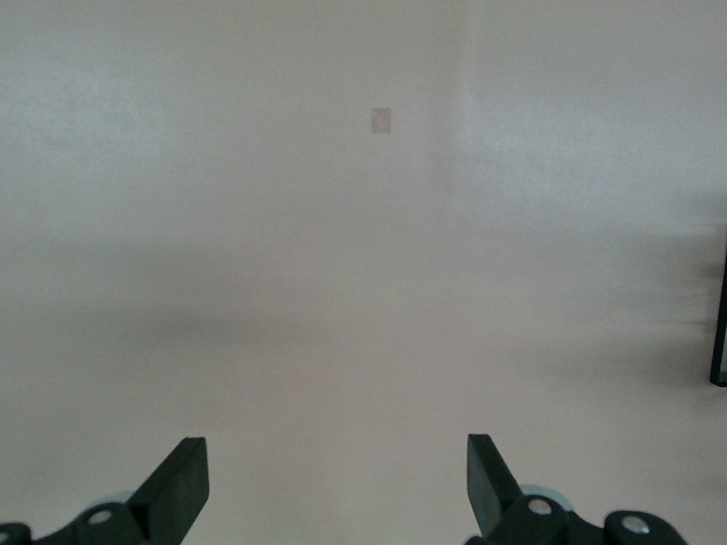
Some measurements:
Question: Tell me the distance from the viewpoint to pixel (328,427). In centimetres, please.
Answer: 60.4 cm

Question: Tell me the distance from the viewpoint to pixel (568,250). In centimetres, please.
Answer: 57.1 cm

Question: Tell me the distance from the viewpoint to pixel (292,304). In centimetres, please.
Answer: 57.1 cm

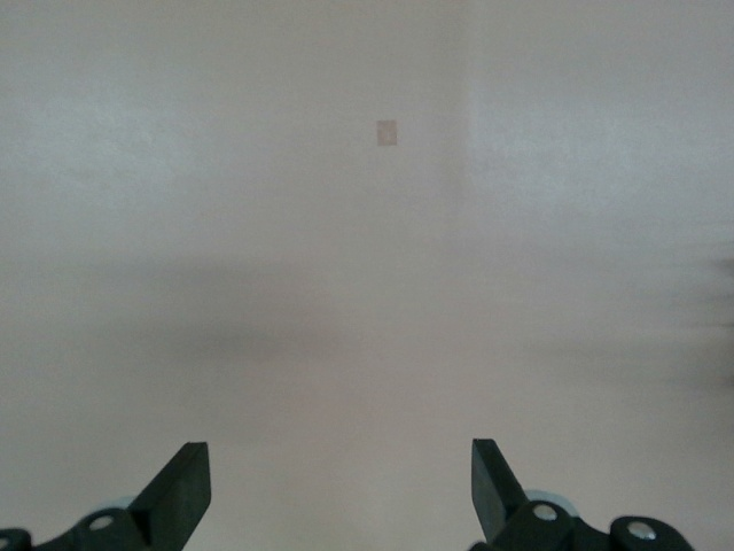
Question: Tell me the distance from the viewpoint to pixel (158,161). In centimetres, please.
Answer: 55.1 cm

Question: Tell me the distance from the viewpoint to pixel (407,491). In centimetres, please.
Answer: 61.7 cm

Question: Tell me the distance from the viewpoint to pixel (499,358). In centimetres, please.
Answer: 58.2 cm

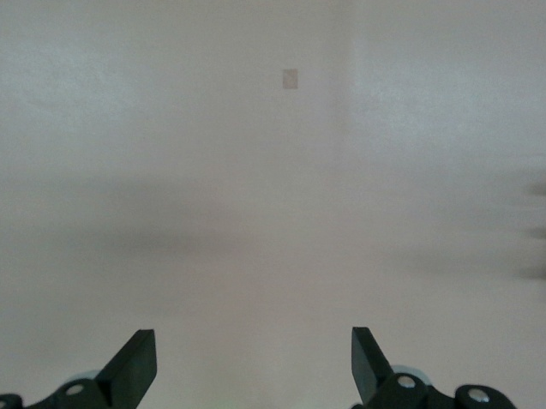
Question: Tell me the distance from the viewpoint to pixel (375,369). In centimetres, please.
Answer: 11.3 cm

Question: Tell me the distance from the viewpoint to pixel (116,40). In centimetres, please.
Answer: 51.0 cm

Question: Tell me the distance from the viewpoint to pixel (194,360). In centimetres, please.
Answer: 61.7 cm

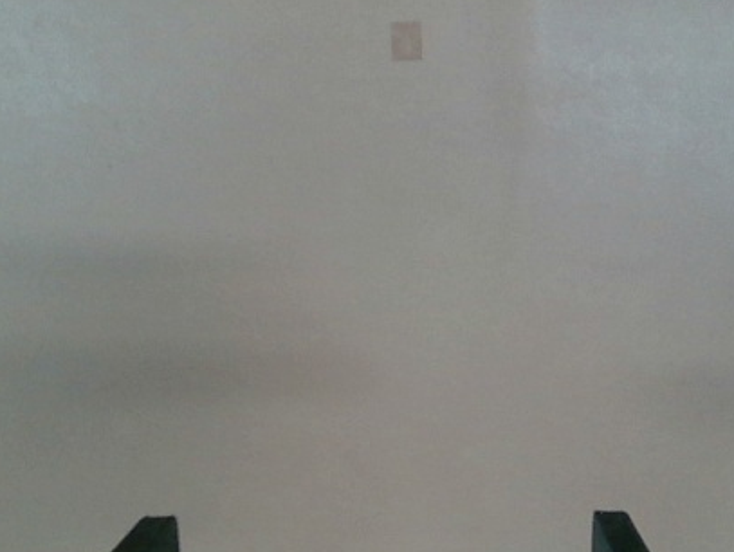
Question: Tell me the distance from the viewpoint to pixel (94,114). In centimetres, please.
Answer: 56.1 cm

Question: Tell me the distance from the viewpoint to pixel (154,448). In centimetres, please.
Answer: 60.6 cm

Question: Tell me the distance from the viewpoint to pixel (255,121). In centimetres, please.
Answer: 55.5 cm

